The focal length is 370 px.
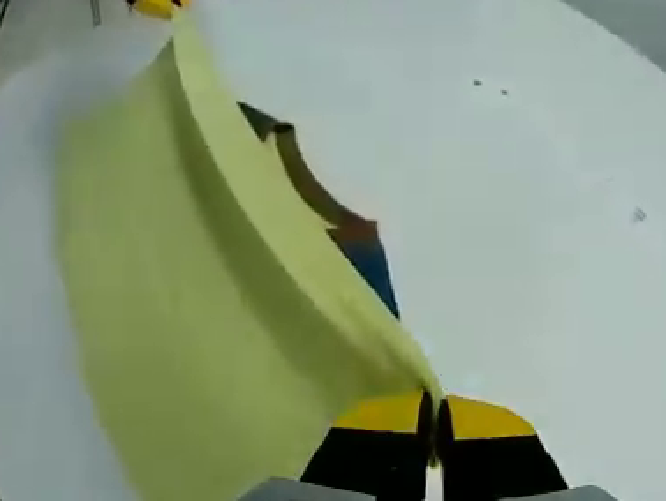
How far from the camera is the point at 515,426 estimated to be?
8.0 centimetres

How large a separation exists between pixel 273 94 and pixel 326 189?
13.2 cm

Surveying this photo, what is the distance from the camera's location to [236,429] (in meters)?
0.173

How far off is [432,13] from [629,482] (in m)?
0.612

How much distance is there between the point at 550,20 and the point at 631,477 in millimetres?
749

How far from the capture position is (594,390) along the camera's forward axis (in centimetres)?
18.7

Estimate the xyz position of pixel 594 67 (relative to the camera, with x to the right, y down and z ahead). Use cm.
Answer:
(40.1, -29.4, 43.2)

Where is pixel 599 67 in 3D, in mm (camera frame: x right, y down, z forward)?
(418, -300, 436)

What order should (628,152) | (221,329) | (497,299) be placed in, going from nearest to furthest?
(221,329)
(497,299)
(628,152)

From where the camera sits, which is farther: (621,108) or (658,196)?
(621,108)

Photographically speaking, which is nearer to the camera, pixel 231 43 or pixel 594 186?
pixel 594 186

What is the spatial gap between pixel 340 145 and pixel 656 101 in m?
0.556

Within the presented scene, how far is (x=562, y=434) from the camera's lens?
17.4 centimetres

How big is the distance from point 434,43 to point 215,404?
45.1cm

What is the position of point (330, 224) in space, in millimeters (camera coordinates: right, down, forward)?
(-2, -17, 249)

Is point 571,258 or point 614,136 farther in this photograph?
point 614,136

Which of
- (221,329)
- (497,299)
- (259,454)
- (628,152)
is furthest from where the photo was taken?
(628,152)

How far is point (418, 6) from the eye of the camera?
0.480m

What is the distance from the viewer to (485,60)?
394mm

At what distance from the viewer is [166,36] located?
1.332 feet

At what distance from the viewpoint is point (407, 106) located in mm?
329

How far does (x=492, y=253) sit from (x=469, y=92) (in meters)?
0.203

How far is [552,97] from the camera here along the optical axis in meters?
0.362
